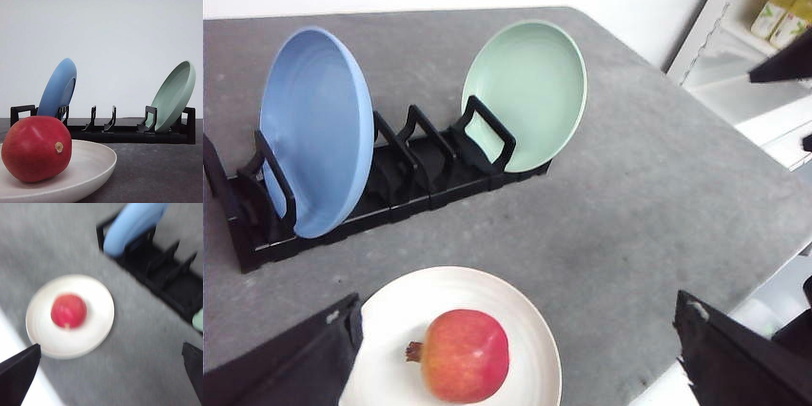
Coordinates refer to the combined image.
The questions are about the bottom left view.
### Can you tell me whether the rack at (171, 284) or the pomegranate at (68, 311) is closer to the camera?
pomegranate

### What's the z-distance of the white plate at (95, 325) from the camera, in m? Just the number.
0.445

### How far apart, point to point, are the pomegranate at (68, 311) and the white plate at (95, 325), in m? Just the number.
0.085

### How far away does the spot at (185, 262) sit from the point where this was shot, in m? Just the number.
0.431

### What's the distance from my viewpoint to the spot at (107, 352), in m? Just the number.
0.414

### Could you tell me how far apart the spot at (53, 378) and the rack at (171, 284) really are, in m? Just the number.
0.351

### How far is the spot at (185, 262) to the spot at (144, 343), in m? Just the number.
0.208

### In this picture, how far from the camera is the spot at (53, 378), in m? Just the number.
0.398

